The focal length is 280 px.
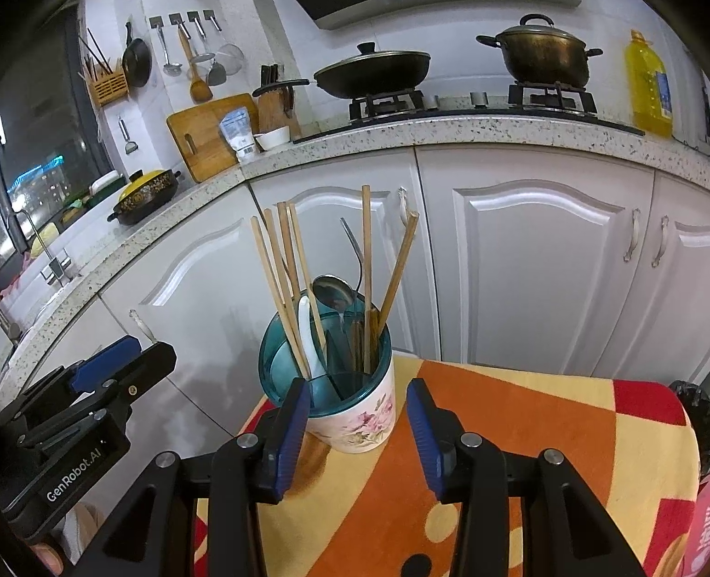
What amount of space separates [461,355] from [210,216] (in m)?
0.747

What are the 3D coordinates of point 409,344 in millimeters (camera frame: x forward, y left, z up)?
(811, -161, -162)

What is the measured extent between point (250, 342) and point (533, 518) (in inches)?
31.16

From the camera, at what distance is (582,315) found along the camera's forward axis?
46.1cm

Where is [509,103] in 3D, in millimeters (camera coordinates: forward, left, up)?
(517, -380, 473)

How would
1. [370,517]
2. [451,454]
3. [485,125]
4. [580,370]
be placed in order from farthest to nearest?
[580,370]
[485,125]
[370,517]
[451,454]

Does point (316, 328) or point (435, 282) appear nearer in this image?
point (316, 328)

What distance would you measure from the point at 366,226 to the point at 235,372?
0.675 metres

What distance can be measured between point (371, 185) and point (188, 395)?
2.111 ft

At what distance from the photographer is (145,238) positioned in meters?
0.450

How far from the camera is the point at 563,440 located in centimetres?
20.4

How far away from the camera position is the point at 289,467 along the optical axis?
7.3 cm

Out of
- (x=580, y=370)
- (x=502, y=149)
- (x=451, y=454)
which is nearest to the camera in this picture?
(x=451, y=454)

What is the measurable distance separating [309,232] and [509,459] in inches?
27.17

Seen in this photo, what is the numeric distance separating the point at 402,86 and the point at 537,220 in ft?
1.594

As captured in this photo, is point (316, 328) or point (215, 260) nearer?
point (316, 328)

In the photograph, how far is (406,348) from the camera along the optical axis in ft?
2.715

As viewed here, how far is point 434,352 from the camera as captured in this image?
0.776 meters

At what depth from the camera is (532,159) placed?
356 mm

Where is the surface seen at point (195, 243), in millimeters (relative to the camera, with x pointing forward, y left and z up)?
(580, 370, 112)

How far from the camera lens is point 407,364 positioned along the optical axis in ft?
1.150

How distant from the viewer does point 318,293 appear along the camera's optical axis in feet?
0.878

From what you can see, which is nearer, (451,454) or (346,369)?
(451,454)
